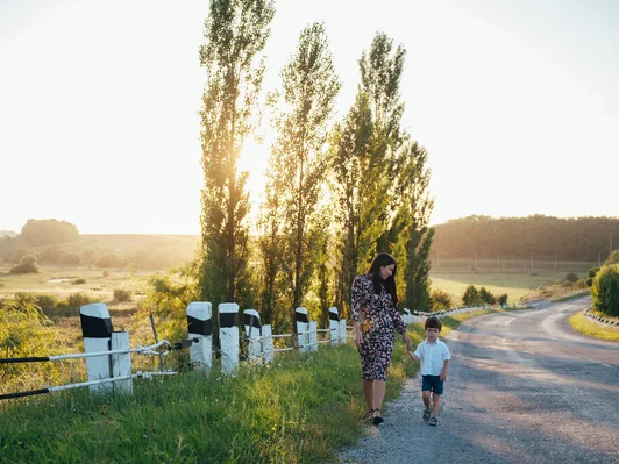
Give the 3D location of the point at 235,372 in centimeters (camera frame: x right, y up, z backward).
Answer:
(-93, -178, -709)

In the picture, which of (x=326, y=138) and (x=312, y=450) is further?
(x=326, y=138)

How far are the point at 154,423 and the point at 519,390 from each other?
718cm

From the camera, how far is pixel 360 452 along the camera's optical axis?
5270 millimetres

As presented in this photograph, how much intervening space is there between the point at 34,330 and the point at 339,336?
761cm

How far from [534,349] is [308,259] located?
8.70 meters

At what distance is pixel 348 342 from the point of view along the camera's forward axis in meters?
15.9

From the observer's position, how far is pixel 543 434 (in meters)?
6.01

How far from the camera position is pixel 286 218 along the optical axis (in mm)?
20422

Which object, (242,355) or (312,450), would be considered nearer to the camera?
(312,450)

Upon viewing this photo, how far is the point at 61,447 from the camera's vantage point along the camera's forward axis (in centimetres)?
377

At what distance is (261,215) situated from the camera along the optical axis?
65.1ft

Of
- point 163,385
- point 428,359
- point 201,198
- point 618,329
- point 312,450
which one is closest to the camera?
point 312,450

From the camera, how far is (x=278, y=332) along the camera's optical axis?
20188 millimetres

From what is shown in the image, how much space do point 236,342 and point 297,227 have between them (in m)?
13.1

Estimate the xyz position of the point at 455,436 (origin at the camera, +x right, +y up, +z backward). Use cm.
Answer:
(156, -219, -602)

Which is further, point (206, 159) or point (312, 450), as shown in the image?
point (206, 159)

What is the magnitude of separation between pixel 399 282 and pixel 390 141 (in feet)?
29.3

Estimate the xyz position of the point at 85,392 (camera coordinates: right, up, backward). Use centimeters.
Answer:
(-212, -152, -530)

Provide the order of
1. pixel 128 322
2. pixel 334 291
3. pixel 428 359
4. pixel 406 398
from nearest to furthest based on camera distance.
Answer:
pixel 428 359
pixel 406 398
pixel 334 291
pixel 128 322

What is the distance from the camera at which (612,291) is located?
3931cm

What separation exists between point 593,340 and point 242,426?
86.6 ft

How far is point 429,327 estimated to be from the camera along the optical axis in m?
7.14
